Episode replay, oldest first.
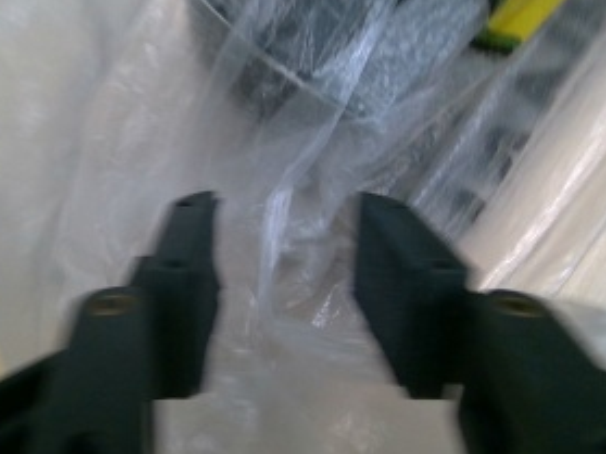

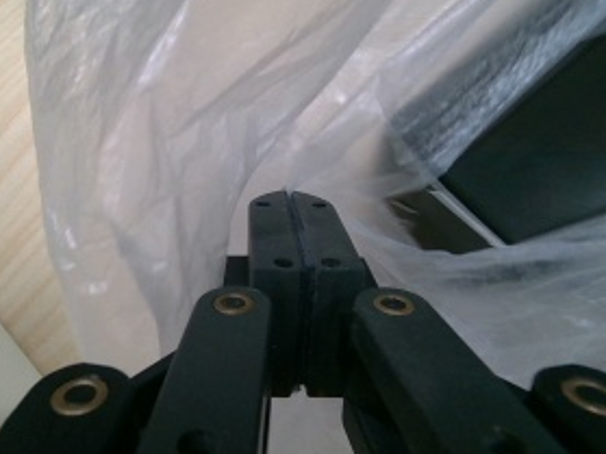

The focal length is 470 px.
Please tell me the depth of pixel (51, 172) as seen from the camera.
161 millimetres.
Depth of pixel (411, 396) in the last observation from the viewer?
Looks like 58 millimetres.
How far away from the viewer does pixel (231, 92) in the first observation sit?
Estimated at 131 millimetres.
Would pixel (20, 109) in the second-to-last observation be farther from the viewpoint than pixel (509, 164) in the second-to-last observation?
no
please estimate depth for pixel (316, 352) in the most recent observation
Depth: 86 millimetres.
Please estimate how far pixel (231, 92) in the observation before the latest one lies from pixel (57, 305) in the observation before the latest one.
The distance is about 75 millimetres.
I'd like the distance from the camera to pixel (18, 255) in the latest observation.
The camera is 152 millimetres from pixel (18, 255) in the latest observation.
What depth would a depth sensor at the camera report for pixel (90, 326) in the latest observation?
It's 144 millimetres away.
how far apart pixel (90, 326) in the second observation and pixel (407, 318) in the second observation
Approximately 110 millimetres.
